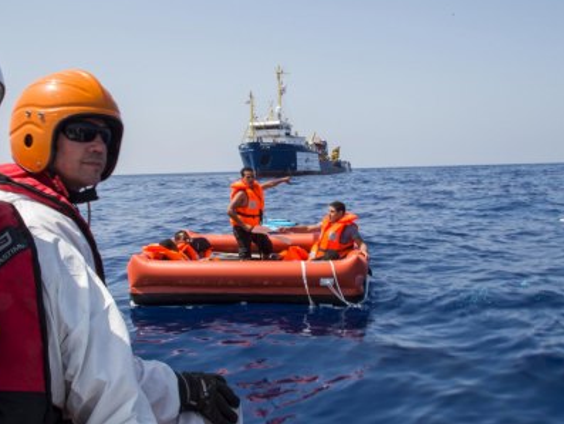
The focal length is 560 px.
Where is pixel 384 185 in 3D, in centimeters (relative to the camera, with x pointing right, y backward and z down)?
(787, -4451, -203)

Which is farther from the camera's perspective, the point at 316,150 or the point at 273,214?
the point at 316,150

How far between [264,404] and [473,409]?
5.57 ft

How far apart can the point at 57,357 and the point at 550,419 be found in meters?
4.03

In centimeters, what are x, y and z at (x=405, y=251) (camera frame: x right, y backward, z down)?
(273, -1280, 87)

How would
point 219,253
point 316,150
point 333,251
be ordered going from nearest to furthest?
1. point 333,251
2. point 219,253
3. point 316,150

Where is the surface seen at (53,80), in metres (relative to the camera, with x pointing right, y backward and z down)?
(-1.01, -2.43, -0.58)

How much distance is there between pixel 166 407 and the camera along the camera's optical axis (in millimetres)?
2265

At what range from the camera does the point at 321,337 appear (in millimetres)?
6842

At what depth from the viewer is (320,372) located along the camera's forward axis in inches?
223

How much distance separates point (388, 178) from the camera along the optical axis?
63.2 metres

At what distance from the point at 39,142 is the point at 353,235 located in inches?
293

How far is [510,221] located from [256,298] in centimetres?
1171

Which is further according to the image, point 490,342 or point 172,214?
point 172,214

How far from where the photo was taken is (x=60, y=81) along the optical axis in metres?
2.41

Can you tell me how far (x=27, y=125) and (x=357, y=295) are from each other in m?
6.44

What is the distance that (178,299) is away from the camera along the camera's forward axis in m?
8.36

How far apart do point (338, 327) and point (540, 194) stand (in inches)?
931

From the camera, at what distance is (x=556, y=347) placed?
5984 mm

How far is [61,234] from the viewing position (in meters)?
1.99

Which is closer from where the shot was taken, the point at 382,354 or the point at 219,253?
the point at 382,354

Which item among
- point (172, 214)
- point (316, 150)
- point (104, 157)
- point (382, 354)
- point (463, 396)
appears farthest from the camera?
point (316, 150)

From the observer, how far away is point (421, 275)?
10185mm
